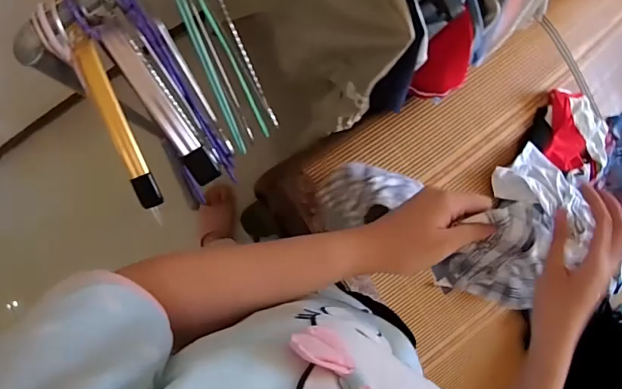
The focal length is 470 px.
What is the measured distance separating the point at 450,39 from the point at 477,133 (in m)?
0.341

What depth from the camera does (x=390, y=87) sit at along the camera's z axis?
698mm

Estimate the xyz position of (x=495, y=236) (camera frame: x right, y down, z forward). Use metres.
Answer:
(0.172, 0.041, 0.406)

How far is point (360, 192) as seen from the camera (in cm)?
68.3

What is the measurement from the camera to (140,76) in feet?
1.433

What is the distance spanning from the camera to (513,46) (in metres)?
0.965

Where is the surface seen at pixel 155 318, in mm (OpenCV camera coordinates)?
(-95, 80, 276)

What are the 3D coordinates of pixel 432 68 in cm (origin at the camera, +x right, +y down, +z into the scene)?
(19.0, -18.4, 67.7)

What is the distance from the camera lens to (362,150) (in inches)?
35.70

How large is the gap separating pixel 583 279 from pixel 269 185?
0.699 m

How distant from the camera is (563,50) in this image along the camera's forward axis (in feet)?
3.067

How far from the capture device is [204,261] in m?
0.364

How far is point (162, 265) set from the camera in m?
0.359

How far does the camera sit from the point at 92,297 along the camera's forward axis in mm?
258
